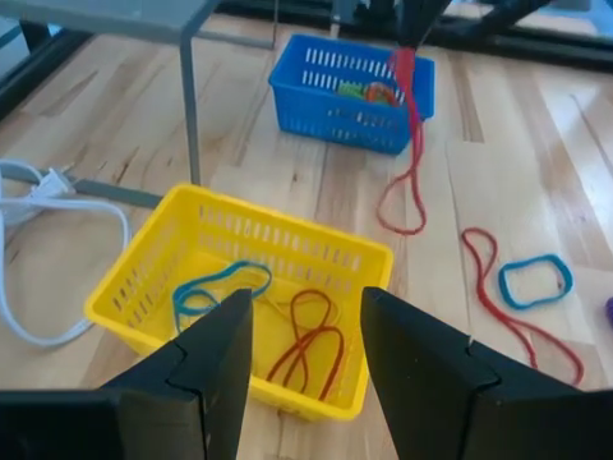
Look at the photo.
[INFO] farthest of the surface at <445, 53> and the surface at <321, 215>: the surface at <445, 53>
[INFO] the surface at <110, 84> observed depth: 45 centimetres
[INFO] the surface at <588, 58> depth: 60 centimetres
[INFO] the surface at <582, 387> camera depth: 29 centimetres
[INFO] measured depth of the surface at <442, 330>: 8 centimetres
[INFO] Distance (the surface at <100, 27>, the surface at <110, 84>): 24 centimetres
